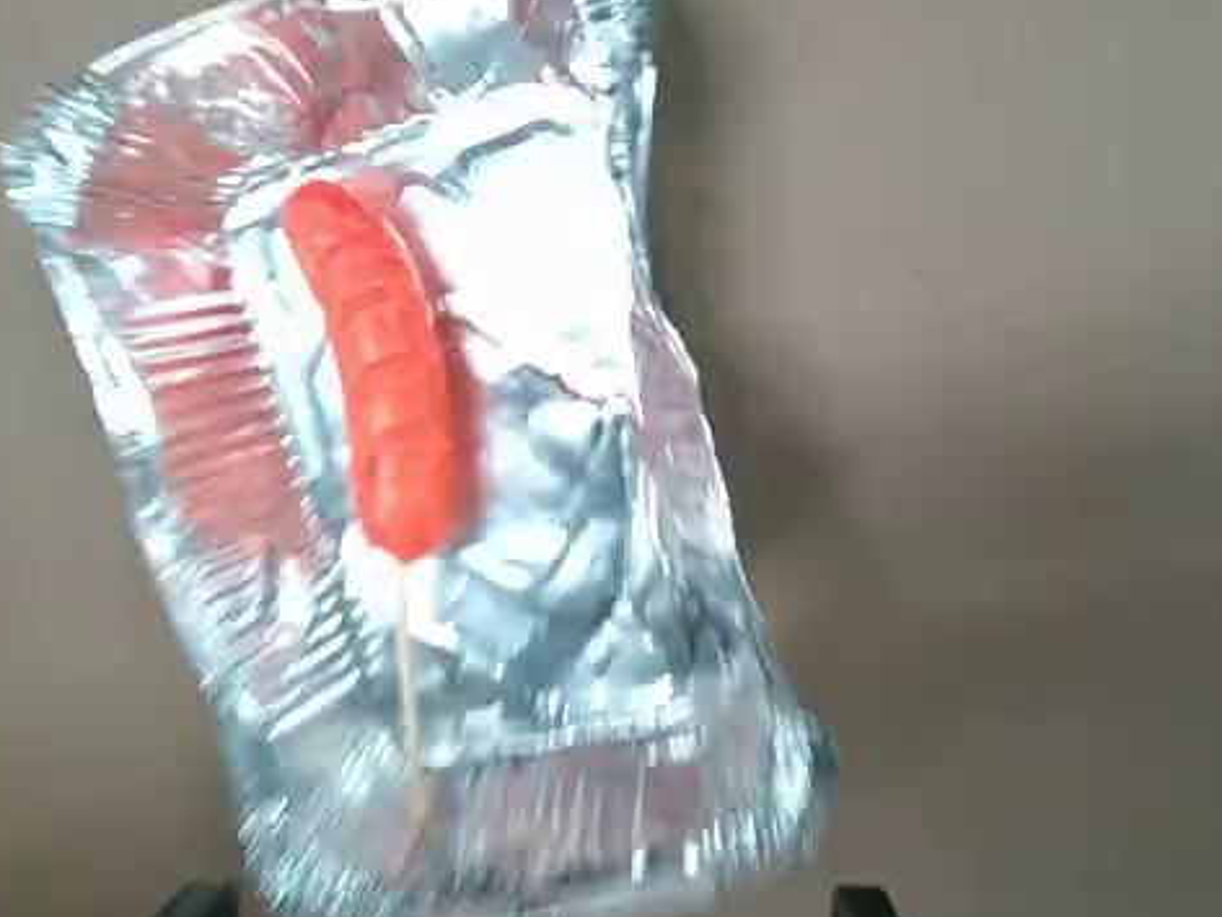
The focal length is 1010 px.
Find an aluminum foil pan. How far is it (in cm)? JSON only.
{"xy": [542, 718], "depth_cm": 28.5}
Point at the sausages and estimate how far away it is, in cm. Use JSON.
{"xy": [387, 400], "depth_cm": 26.1}
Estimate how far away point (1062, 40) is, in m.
0.232
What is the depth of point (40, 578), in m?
0.314
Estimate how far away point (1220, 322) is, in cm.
24.3
